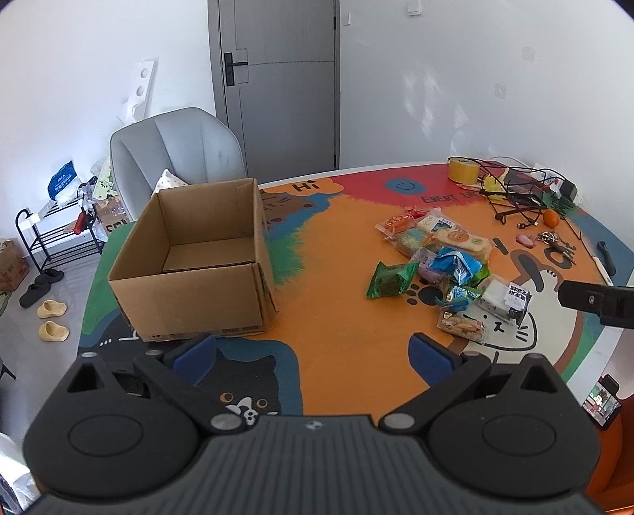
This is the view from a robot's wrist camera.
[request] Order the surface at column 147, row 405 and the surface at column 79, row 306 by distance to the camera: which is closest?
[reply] Pretty sure it's the surface at column 147, row 405.
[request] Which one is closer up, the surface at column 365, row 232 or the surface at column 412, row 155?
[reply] The surface at column 365, row 232 is the nearer one.
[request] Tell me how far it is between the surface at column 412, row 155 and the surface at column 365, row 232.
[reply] Just about 1.11 meters.
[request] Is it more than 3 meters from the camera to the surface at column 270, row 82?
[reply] No.
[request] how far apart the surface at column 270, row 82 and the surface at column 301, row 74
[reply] Close to 0.22 meters.
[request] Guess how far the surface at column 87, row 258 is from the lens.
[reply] Approximately 1.67 meters.
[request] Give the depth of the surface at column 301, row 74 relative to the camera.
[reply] It's roughly 1.70 meters from the lens.
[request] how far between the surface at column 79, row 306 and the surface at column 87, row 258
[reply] About 0.52 meters.
